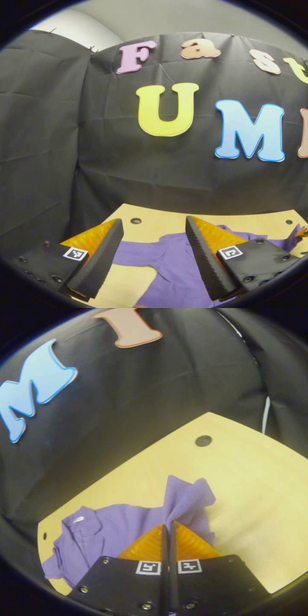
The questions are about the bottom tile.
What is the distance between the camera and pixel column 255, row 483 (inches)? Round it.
Somewhere near 9 in.

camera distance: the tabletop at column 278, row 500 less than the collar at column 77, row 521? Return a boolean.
true

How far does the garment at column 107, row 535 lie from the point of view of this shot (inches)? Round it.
Around 12 in.

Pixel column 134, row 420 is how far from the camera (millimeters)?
Approximately 449 mm.

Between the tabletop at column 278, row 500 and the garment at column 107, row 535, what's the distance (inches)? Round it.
16 in

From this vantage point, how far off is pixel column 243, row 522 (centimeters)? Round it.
The depth is 18 cm.

